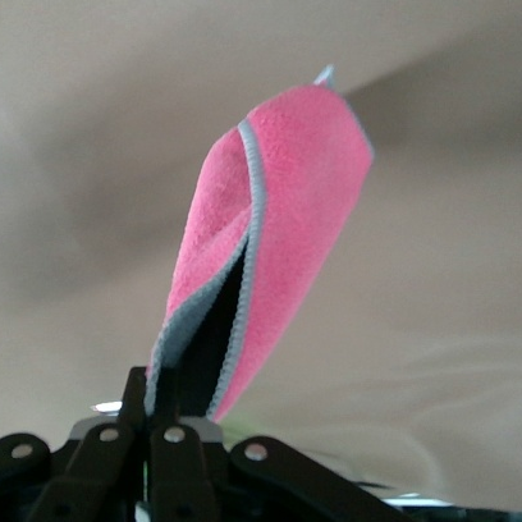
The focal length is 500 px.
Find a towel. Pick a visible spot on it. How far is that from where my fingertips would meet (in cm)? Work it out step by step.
Where the fingertips would meet: pixel (157, 397), depth ≈ 16.4 cm
Towel: pixel (282, 177), depth ≈ 16.0 cm
Ahead = object depth - fingertip depth = 16.0 - 16.4 = -0.4 cm
Right of the fingertips ≈ 4.0 cm
Down from the fingertips ≈ -7.3 cm
Distance = sqrt(ahead^2 + right^2 + down^2) = sqrt((-0.4)^2 + 4.0^2 + (-7.3)^2) = 8.3 cm
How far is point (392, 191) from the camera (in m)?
0.514
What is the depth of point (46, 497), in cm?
9.0
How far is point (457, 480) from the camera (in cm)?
68.0
